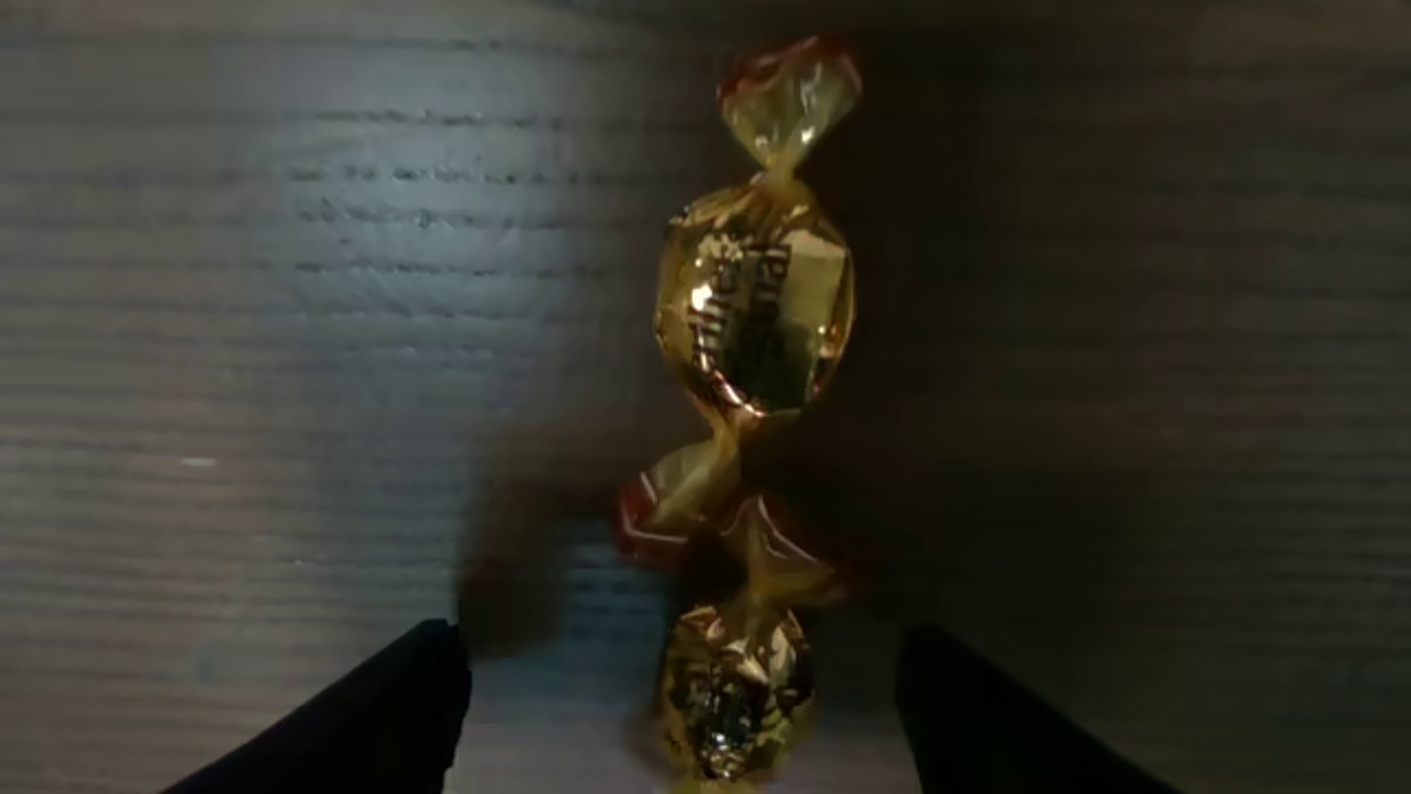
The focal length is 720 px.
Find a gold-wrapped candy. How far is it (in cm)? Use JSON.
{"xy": [757, 261], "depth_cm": 7.2}
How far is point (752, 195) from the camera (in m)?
0.075
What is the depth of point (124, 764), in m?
0.111
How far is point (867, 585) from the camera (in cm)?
10.0
